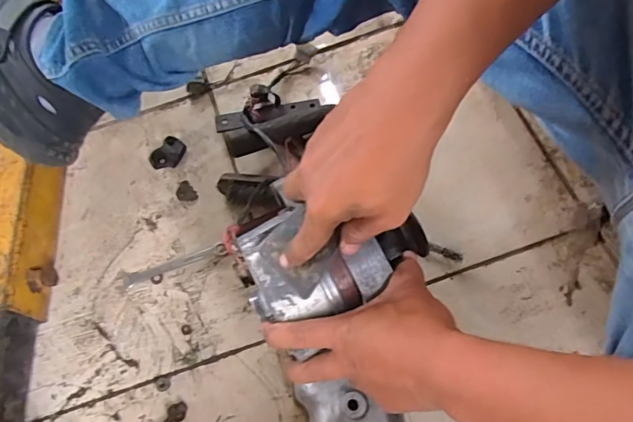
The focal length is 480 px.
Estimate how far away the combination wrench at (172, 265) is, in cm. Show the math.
Opposite edges: (123, 285), (226, 250)
Real span across the line of sight: about 14.5 cm
Span in the image = sqrt((226 - 123)^2 + (285 - 250)^2) = 109 px
Distance = focal length * real span / span in the image = 480 * 14.5 / 109 = 63.9 cm
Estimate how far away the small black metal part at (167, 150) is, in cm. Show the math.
Opposite edges: (181, 140), (154, 168)
Real span across the line of sight: about 5.8 cm
Span in the image = sqrt((181 - 154)^2 + (168 - 140)^2) = 39 px
Distance = focal length * real span / span in the image = 480 * 5.8 / 39 = 71.4 cm
